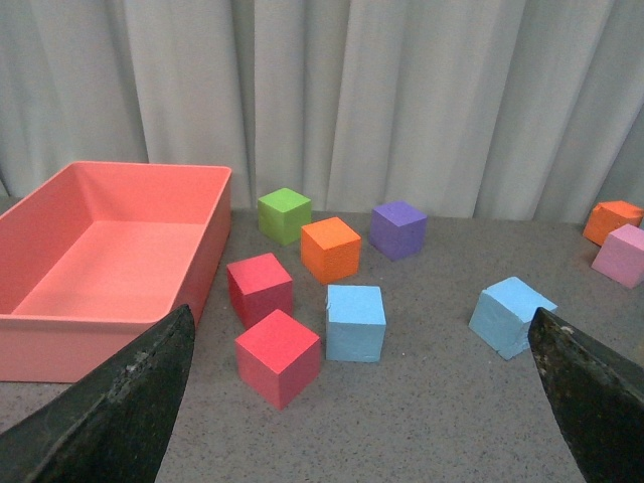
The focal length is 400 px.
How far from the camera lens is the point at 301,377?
0.394m

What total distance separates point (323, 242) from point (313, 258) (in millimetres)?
34

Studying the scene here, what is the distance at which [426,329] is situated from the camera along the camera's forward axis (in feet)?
1.618

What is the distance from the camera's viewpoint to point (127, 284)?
0.534 meters

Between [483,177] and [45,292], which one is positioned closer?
[45,292]

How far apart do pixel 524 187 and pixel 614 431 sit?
0.699 meters

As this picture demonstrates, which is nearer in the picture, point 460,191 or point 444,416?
point 444,416

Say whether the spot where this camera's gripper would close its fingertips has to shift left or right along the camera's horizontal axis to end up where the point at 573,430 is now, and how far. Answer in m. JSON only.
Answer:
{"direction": "right", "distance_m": 0.043}

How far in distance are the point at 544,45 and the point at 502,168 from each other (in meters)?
0.194

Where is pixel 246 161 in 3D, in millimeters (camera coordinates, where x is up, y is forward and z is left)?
(146, 683, 128)

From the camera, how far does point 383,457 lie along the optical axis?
1.168 feet

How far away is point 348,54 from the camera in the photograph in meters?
0.570

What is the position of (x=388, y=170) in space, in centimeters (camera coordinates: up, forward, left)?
(13.3, 69.8, -11.7)

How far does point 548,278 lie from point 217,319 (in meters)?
0.480

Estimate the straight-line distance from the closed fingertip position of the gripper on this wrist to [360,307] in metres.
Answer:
0.333

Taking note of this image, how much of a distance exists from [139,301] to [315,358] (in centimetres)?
25.2

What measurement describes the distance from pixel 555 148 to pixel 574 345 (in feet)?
2.213

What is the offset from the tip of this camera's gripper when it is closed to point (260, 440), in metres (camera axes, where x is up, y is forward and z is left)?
(-0.156, 0.260, 0.066)

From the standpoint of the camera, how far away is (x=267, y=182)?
0.690 m

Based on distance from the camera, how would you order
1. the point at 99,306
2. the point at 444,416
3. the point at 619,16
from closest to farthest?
the point at 444,416 → the point at 99,306 → the point at 619,16

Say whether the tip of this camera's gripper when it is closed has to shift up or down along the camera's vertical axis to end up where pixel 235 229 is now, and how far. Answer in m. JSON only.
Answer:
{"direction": "up", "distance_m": 0.047}

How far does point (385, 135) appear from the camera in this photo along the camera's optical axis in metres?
0.645

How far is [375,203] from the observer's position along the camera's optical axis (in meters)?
0.720

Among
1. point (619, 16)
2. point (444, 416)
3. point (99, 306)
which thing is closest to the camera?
point (444, 416)

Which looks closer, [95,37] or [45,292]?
[45,292]

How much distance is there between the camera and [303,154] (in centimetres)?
68.3

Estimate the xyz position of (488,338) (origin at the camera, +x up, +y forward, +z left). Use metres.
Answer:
(-0.108, 0.473, -0.198)
